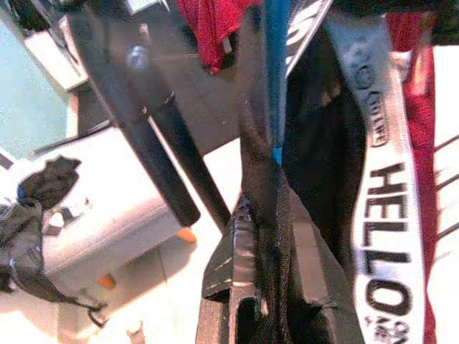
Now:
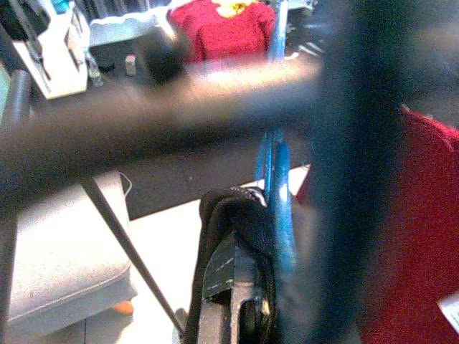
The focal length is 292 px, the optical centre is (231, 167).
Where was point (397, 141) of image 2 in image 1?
on the gripper
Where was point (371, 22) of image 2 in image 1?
out of view
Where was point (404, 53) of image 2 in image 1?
out of view
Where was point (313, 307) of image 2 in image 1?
out of view
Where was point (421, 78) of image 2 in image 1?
out of view
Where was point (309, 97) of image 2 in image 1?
out of view
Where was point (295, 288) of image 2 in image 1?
out of view
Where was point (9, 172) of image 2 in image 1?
out of view
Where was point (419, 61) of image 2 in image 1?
out of view
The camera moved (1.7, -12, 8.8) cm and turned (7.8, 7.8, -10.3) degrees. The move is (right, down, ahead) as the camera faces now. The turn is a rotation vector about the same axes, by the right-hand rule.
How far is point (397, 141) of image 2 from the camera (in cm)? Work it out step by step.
Match in image 1: it moves with the camera, so can't triangulate
Depth by eye ~ 6.0 cm
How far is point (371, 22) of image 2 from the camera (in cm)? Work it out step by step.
Match in image 1: out of view, so can't triangulate
Depth by eye ~ 5.0 cm
